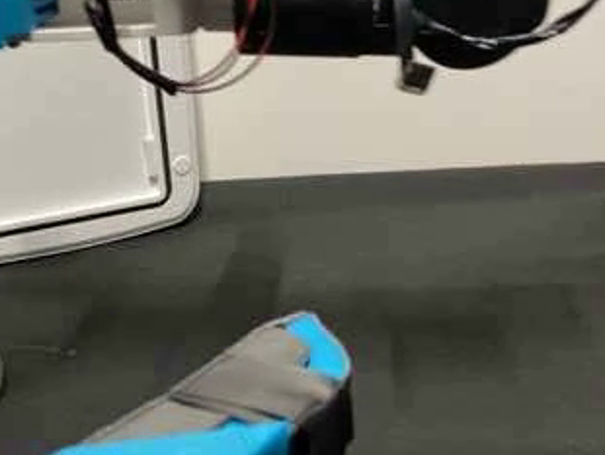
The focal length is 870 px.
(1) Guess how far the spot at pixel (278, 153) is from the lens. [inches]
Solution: About 31.9 inches.
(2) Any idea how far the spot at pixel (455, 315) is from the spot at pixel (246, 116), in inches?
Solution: About 13.3 inches.
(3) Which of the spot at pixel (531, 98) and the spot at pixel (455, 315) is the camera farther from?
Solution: The spot at pixel (531, 98).
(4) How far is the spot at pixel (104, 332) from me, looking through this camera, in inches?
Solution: About 20.8 inches.
